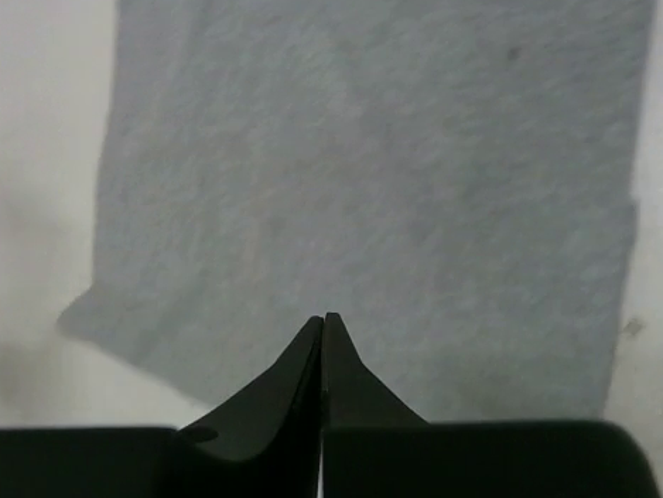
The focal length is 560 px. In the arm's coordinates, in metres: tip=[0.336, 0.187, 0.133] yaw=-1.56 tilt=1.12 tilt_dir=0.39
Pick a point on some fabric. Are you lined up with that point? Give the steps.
Fabric: at (373, 116)
Spot straight below the gripper: (492, 322)
Offset right in the image ~ -0.055 m
Offset up in the image ~ 0.103 m
Image right, in the arm's axes = (cos(yaw), sin(yaw)) = (cos(-1.56), sin(-1.56)) = (0.011, -1.000)
Image up, in the arm's axes = (-sin(yaw), cos(yaw)) = (1.000, 0.011)
Move = offset right * image right + offset up * image up = -0.055 * (0.011, -1.000) + 0.103 * (1.000, 0.011) = (0.102, 0.056) m
New position = tip + move = (0.336, 0.187) + (0.102, 0.056) = (0.438, 0.243) m
Distance to move = sqrt(0.102**2 + 0.056**2) = 0.116 m
Lined up (within 0.02 m)? 0.116 >= 0.02, so no
